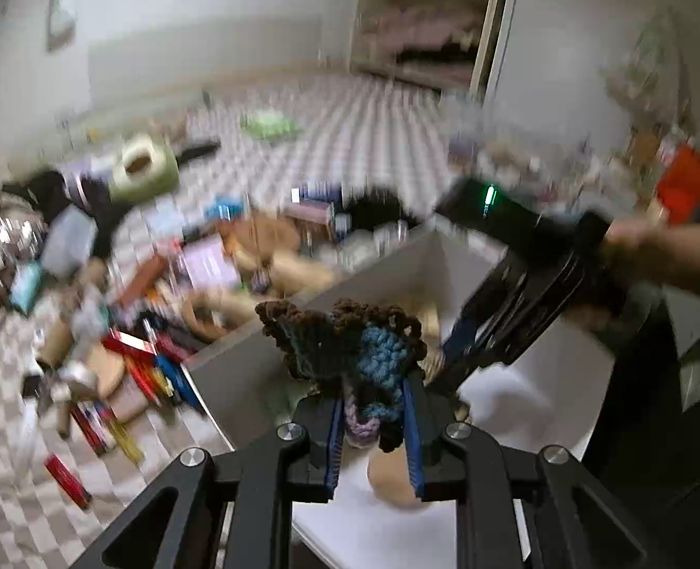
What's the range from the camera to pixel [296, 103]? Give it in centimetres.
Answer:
109.8
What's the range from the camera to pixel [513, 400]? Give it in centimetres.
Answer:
32.6
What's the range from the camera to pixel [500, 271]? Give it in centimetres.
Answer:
25.2
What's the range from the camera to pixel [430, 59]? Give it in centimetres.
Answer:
127.7
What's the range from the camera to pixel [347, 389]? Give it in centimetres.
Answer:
11.0
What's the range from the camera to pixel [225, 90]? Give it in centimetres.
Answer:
120.8
